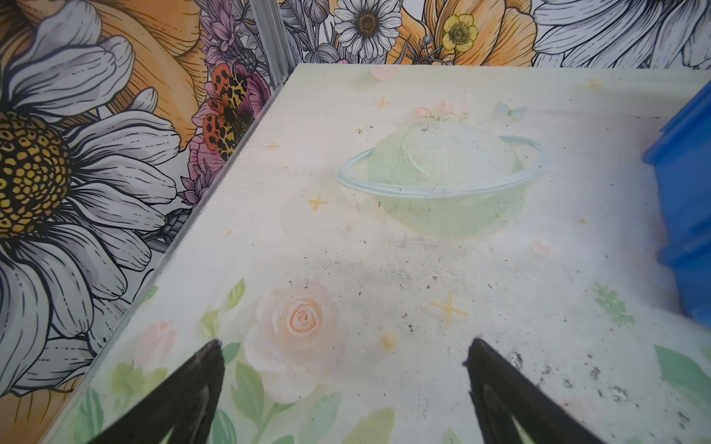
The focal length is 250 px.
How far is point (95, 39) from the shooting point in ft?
0.816

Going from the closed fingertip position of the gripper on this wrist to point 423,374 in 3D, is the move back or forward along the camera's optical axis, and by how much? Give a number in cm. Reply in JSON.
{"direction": "forward", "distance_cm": 11.3}

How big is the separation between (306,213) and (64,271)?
0.809ft

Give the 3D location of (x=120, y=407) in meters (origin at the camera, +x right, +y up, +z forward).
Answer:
(-0.197, -0.157, 0.216)

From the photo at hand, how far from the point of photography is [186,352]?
0.235m

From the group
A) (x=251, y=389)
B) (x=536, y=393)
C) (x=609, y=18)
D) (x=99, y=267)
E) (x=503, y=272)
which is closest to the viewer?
(x=536, y=393)

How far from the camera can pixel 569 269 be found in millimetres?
241

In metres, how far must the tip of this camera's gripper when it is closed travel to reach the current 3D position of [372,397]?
0.141

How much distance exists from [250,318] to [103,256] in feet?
0.625

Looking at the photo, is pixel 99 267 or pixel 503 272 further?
pixel 99 267

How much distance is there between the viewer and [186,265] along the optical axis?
28.8 cm

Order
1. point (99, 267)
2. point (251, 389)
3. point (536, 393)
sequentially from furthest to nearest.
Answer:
1. point (99, 267)
2. point (251, 389)
3. point (536, 393)

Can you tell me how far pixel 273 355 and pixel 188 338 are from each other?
0.088 m

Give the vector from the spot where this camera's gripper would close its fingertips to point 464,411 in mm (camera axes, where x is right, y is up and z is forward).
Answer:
(91, -90, 97)

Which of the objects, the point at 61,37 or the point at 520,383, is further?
the point at 61,37

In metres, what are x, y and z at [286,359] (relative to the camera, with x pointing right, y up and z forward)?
(-0.054, -0.122, 0.224)

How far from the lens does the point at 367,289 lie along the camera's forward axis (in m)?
0.251

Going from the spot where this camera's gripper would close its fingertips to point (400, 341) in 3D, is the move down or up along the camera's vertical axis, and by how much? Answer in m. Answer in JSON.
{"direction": "down", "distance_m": 0.055}

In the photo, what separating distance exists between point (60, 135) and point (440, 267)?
0.384m

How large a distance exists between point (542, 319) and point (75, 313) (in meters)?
0.461

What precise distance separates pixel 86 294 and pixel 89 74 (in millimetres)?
215

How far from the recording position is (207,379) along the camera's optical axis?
8.3 cm

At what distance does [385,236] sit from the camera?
283 mm

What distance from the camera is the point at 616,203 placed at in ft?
0.898

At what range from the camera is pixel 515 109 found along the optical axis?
1.242 feet

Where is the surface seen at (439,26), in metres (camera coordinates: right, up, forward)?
(0.166, 0.317, 0.448)

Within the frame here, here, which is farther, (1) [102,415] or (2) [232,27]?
(2) [232,27]
